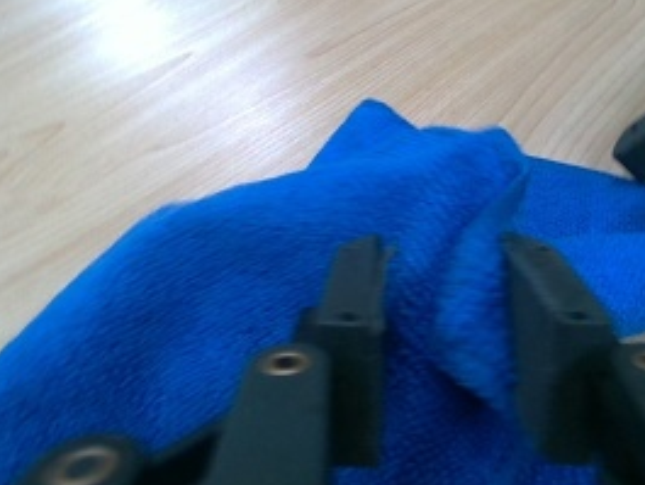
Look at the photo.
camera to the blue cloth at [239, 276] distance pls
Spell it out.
Thirteen centimetres.
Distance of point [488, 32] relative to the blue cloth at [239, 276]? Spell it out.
Twenty-one centimetres.
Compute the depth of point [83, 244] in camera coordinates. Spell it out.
Twenty-one centimetres.
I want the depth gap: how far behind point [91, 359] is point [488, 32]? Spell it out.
Sixteen centimetres.
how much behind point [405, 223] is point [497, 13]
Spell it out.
Sixteen centimetres.
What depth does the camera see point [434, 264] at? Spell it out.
Eleven centimetres.
